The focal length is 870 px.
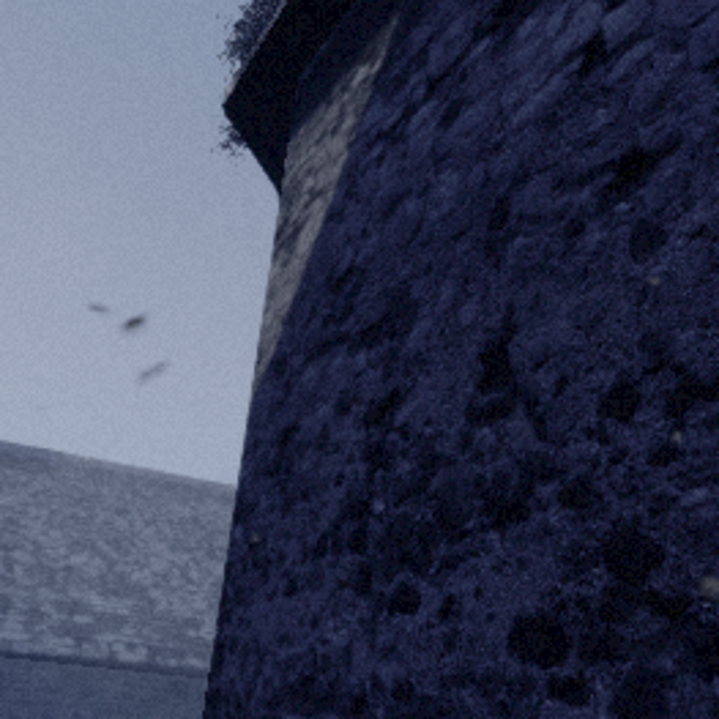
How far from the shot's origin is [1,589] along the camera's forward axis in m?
24.1

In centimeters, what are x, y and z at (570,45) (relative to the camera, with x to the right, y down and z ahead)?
(90, -135, 359)

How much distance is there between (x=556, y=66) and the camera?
365 centimetres

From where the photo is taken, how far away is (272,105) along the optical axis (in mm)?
7563

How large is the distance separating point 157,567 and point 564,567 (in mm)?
25781

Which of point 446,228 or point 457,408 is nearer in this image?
point 457,408

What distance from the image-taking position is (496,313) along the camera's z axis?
12.0 feet

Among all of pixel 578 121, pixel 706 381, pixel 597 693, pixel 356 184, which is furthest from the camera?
pixel 356 184

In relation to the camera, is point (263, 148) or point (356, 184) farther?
point (263, 148)

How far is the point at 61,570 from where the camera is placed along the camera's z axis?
25.6m

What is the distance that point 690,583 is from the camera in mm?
2555

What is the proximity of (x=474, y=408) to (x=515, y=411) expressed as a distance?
29 cm

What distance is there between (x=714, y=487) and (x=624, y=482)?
1.15 ft

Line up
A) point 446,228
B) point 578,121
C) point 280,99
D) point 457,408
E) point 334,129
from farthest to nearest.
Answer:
point 280,99, point 334,129, point 446,228, point 457,408, point 578,121

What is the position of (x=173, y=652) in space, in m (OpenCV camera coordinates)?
(-4.98, 7.60, 24.59)

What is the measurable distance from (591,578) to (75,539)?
1027 inches

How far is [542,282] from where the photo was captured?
3.41 m

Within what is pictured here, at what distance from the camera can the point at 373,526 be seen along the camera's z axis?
4258 mm

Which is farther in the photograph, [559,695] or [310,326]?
[310,326]

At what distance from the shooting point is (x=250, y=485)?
19.7ft

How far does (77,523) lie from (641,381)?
88.5ft

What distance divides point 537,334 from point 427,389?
2.65ft

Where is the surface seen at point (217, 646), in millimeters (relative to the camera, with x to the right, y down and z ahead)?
(-906, 1772, 5841)
